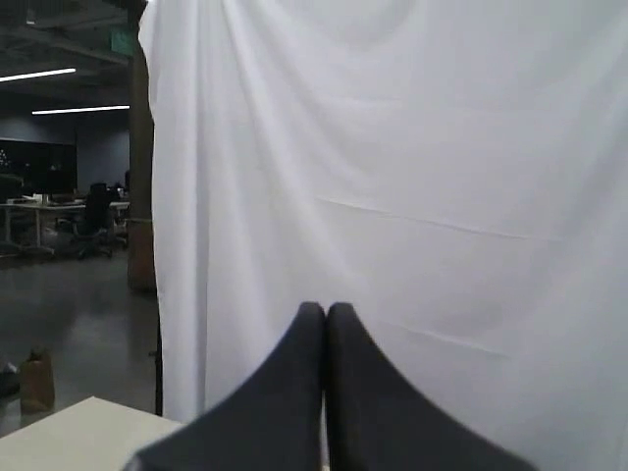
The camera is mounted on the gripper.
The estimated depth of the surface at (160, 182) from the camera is 960 millimeters.
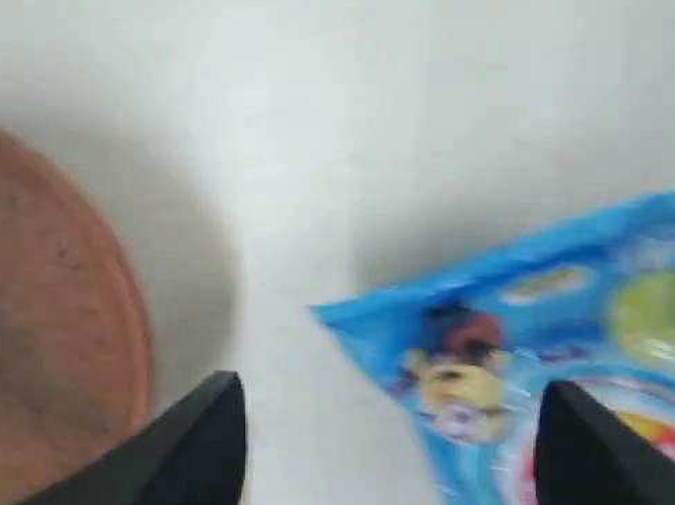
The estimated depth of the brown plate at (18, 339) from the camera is 233 millimeters.
